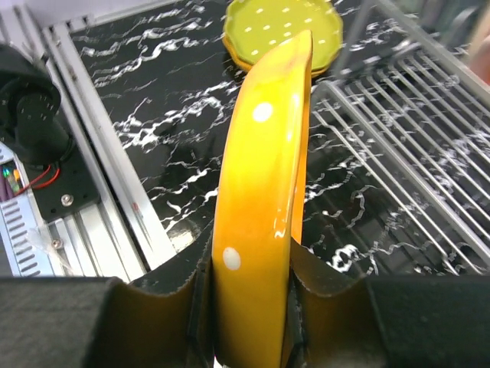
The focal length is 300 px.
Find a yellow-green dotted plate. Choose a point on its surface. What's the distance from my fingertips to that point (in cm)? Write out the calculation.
Where the fingertips would meet: pixel (244, 226), depth ≈ 14.9 cm
Yellow-green dotted plate: pixel (257, 24), depth ≈ 50.6 cm
Forward = object depth − fingertip depth = 50.6 − 14.9 = 35.7 cm
Right of the fingertips ≈ 1.8 cm
Down from the fingertips ≈ -29.5 cm
Straight-line distance = √(forward² + right² + down²) = √(35.7² + 1.8² + (-29.5)²) = 46.3 cm
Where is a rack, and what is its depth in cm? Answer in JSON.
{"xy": [419, 105], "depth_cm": 49.9}
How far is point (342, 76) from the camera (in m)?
0.402
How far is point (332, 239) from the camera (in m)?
0.392
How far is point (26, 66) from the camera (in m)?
0.297
